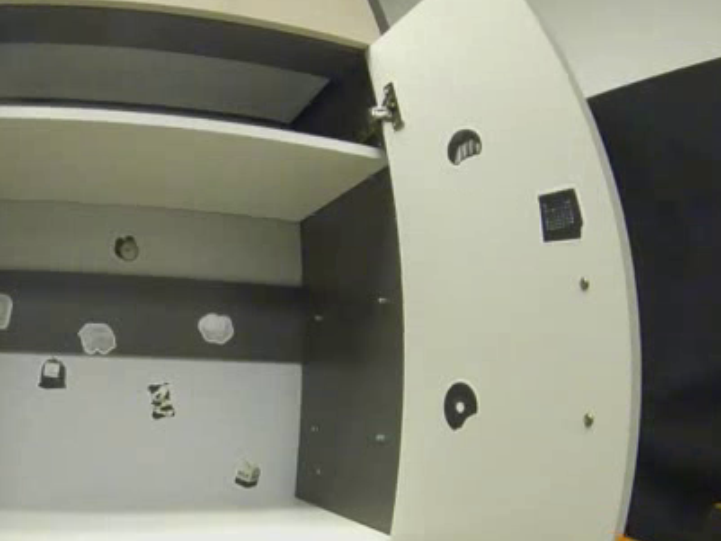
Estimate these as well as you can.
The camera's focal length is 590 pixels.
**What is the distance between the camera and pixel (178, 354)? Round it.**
Approximately 77 cm.

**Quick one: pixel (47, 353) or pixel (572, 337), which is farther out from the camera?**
Pixel (47, 353).

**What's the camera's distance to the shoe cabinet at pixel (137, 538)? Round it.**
Approximately 46 cm.

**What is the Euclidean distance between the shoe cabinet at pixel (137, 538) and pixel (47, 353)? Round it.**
Approximately 35 cm.

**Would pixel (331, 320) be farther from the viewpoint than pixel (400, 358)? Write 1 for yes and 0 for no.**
1

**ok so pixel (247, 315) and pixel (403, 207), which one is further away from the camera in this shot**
Pixel (247, 315).

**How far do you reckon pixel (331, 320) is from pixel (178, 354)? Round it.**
Approximately 23 cm.

